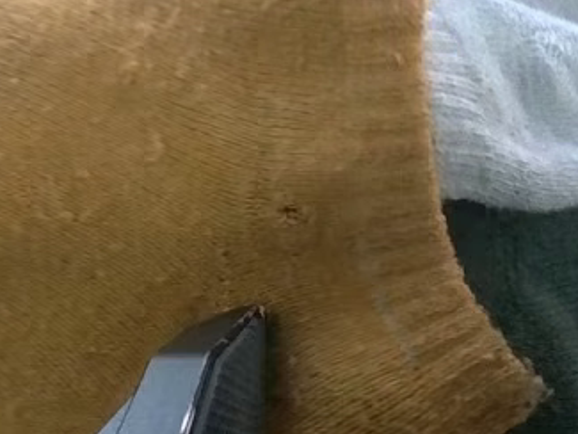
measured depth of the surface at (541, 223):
115mm.
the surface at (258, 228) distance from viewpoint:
99mm.
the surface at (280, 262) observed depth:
98mm.
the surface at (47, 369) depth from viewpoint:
99mm.
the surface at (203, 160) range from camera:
103mm.
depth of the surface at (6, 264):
101mm.
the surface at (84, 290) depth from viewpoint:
100mm.
